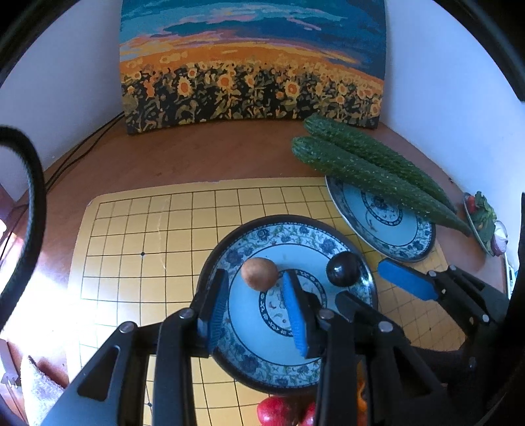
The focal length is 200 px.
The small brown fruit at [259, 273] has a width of 2.8 centimeters.
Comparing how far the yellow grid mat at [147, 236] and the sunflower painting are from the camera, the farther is the sunflower painting.
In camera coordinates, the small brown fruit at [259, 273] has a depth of 13.7 centimeters.
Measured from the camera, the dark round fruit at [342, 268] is 14.4 centimeters away.
